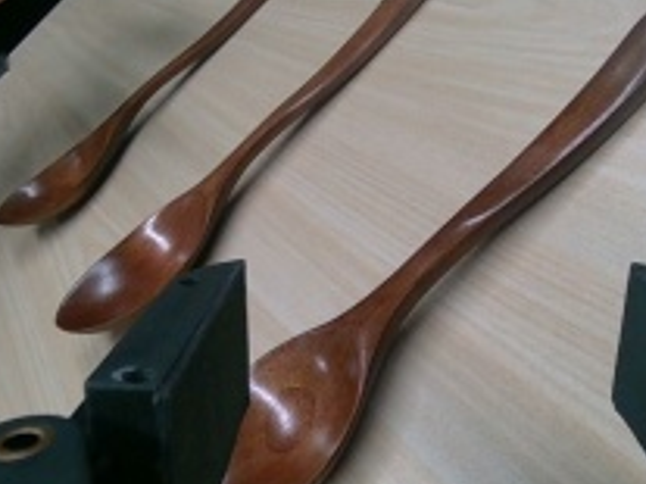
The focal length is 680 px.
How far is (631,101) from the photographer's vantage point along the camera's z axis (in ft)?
0.537

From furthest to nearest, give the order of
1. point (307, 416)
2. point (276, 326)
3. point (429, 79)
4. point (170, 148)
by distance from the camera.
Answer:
1. point (170, 148)
2. point (429, 79)
3. point (276, 326)
4. point (307, 416)

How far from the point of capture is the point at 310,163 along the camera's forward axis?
0.236 meters

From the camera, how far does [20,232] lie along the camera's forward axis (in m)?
0.347

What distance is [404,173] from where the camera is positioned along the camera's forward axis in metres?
0.204

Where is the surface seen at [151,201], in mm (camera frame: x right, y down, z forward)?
(-70, -17, 287)

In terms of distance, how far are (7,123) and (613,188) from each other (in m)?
0.427

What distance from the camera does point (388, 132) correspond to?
8.65 inches

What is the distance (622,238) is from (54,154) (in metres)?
0.322

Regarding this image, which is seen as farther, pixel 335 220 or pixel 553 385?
pixel 335 220

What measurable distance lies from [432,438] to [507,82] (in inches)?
4.33

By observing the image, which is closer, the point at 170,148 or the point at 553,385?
the point at 553,385

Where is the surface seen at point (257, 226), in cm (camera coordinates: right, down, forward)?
(-2.2, -0.5, 23.4)

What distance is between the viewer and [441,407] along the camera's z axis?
0.151 meters

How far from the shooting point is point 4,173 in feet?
1.364

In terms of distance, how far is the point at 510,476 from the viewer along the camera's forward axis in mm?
133

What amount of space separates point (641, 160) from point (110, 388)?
135 mm

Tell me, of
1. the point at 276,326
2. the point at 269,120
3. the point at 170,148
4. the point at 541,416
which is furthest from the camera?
the point at 170,148

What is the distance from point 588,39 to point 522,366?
0.102 metres

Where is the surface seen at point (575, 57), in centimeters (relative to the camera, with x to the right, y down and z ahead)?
(7.2, -5.2, 18.9)

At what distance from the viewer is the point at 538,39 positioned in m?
0.203

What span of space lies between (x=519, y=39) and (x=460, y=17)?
32 millimetres

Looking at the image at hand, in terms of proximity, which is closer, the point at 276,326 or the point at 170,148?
the point at 276,326
